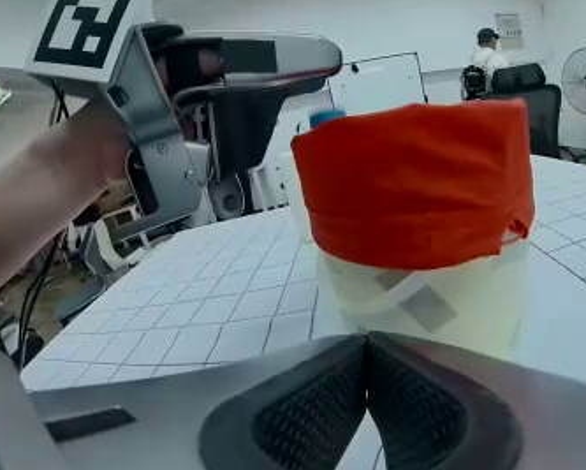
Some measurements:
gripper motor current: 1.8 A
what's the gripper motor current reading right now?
1.8 A
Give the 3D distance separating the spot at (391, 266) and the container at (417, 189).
45 mm
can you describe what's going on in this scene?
a gripper is facing a pale round container with red-orange cloth over its top, on a white table marked with a grid of dark lines. on the left, an arm reaches in by another gripper device with a black and white square marker on it. in the background there's a room with a whiteboard, a chair, a fan and a person in a dark cap.
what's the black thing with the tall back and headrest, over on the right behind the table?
it's an office chair.
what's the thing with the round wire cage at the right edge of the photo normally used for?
it's a fan, so it's normally used to move air around and keep people cool.
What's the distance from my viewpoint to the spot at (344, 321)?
214 mm
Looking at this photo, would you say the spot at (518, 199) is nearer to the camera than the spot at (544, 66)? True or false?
true
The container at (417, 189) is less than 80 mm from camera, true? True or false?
false
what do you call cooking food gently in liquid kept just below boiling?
simmering
